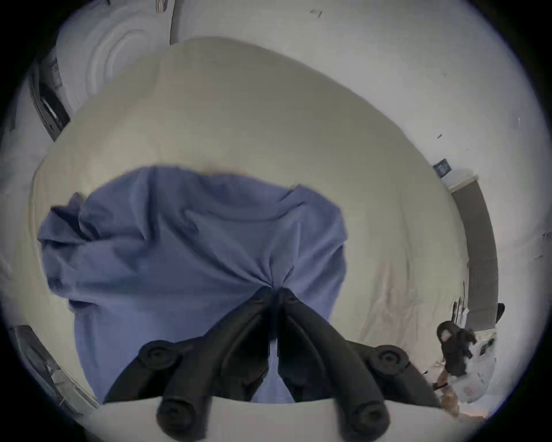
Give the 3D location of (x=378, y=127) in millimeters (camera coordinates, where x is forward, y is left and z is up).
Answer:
(461, -379, 351)

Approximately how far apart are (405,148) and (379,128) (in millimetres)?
196

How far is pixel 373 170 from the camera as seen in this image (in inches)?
12.48

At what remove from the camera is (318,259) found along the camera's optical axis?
7.79 inches

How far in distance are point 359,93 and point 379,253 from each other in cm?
82.3

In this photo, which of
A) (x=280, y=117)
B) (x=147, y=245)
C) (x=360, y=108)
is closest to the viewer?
(x=147, y=245)

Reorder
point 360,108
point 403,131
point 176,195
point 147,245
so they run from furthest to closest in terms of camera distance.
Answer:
point 403,131 > point 360,108 > point 176,195 > point 147,245

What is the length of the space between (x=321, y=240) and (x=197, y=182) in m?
0.169

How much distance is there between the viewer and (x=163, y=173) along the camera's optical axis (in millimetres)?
158

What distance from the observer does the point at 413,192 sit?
39.1 cm

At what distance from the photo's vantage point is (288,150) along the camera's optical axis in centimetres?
23.7

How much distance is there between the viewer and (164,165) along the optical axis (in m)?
0.163

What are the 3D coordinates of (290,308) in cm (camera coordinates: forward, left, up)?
(8.0, -0.7, -4.7)

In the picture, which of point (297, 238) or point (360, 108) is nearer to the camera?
point (297, 238)

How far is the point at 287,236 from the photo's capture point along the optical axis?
0.620ft

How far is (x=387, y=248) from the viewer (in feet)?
0.848

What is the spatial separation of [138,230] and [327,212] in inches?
9.37

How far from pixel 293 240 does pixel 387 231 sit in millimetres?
214

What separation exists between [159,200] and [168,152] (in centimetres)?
6.8

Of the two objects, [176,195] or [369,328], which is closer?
[176,195]

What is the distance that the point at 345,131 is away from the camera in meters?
0.328

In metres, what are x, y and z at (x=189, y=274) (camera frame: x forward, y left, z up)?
(0.145, 0.088, -0.054)

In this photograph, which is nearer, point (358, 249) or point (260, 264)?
point (260, 264)
